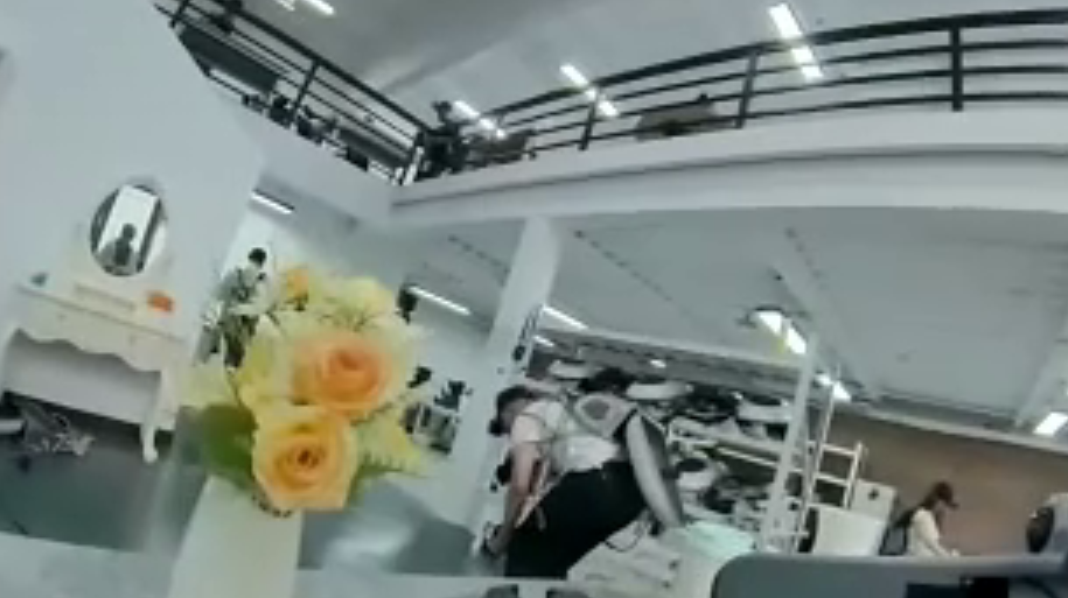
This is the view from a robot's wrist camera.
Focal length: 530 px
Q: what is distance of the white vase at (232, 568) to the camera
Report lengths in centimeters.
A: Its depth is about 26.2 cm.
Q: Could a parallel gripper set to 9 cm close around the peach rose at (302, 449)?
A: yes
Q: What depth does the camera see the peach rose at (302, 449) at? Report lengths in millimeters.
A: Approximately 190 mm.
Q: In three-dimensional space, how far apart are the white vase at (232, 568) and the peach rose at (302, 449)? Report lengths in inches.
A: I'd say 5.5 in.
